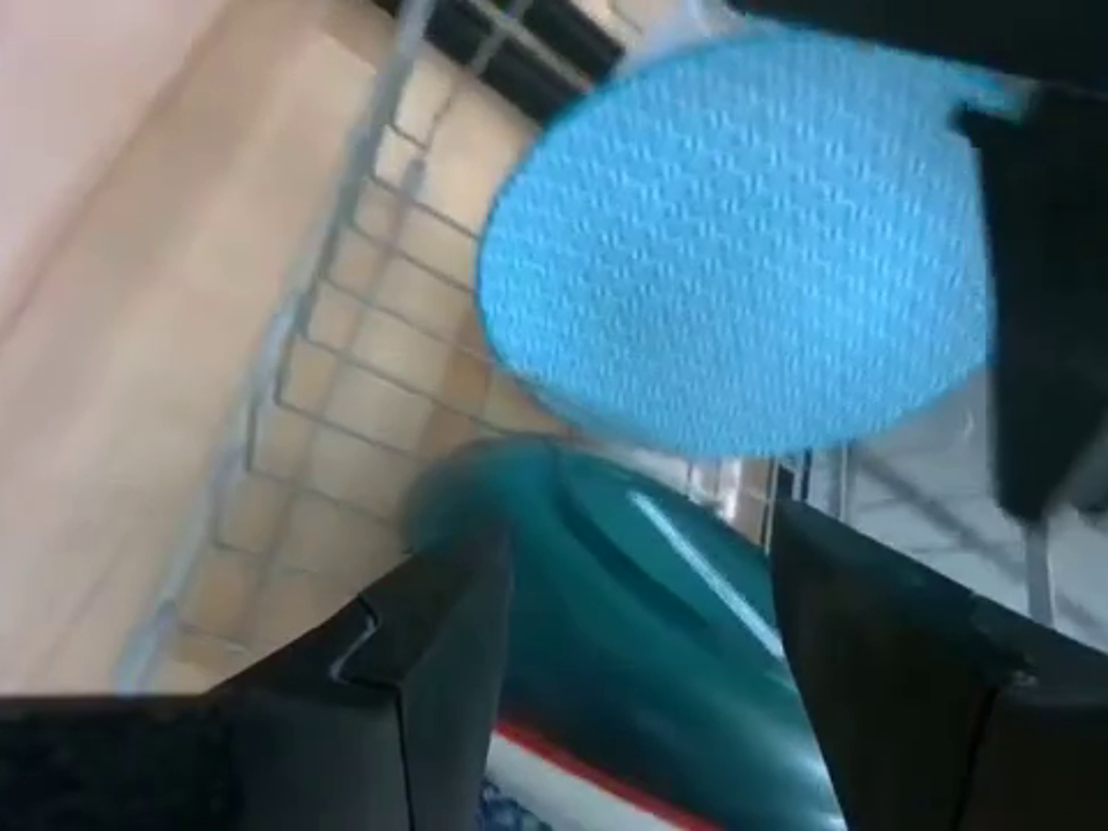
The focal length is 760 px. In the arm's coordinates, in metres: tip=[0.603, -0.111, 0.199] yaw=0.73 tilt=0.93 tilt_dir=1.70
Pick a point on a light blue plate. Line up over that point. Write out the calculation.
Light blue plate: pixel (739, 303)
Where the gripper would land: (275, 629)
Offset right in the image ≈ 0.129 m
Offset up in the image ≈ 0.123 m
Image right, in the arm's axes = (cos(yaw), sin(yaw)) = (cos(0.73), sin(0.73)) = (0.745, 0.667)
Image up, in the arm's axes = (-sin(yaw), cos(yaw)) = (-0.667, 0.745)
Move = offset right · image right + offset up · image up = 0.129 · (0.745, 0.667) + 0.123 · (-0.667, 0.745) = (0.014, 0.178) m
Target = tip + move = (0.603, -0.111) + (0.014, 0.178) = (0.617, 0.067) m
Length of the move = √(0.014² + 0.178²) = 0.179 m
Already lined up (within 0.02 m)? 0.179 ≥ 0.02, so no
